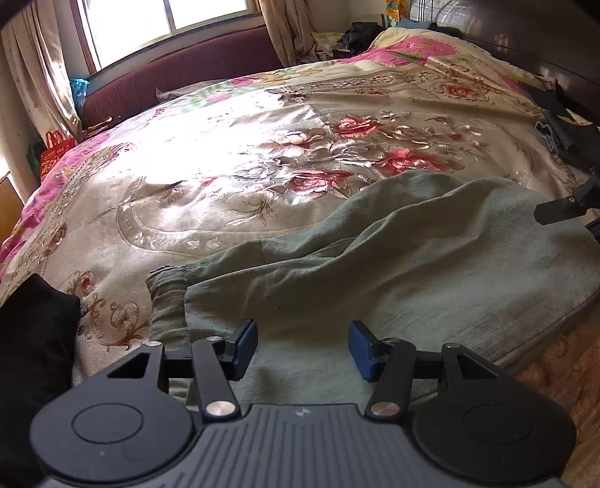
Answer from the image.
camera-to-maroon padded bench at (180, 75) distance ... 62 inches
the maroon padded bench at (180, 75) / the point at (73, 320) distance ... 82 inches
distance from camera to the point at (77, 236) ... 13 inches
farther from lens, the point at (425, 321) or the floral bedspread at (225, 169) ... The floral bedspread at (225, 169)
